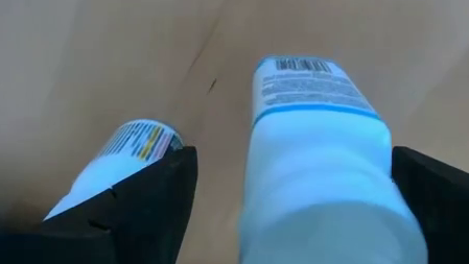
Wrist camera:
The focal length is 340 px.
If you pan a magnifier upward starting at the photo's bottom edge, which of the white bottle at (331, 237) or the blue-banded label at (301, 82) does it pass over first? The white bottle.
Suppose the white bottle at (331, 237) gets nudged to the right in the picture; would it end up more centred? No.
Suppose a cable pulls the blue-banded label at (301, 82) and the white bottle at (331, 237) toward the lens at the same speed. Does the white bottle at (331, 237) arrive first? Yes.
